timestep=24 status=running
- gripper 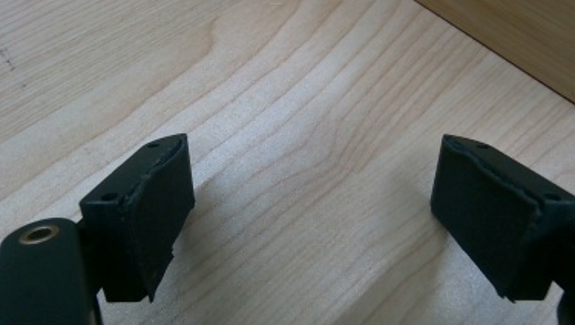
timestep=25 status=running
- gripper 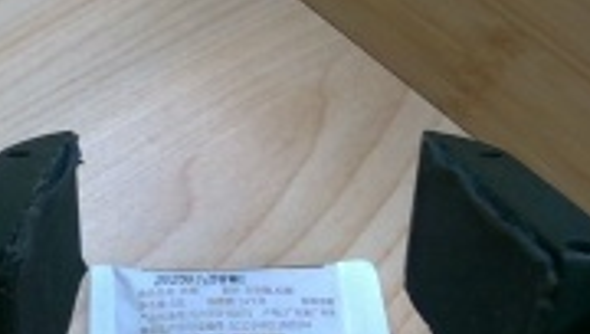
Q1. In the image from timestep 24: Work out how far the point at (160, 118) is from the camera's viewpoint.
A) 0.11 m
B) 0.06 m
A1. A

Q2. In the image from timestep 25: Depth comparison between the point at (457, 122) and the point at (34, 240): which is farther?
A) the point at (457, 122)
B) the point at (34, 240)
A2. A

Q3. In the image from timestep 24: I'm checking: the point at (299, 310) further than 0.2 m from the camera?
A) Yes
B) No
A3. B

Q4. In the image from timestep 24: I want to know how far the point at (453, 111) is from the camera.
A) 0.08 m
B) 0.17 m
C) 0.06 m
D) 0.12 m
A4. D

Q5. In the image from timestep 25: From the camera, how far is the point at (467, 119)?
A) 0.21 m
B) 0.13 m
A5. A

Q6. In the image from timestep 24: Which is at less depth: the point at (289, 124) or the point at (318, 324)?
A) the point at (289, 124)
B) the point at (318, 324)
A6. B

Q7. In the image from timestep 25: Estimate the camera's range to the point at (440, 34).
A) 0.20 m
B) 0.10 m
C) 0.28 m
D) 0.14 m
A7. A

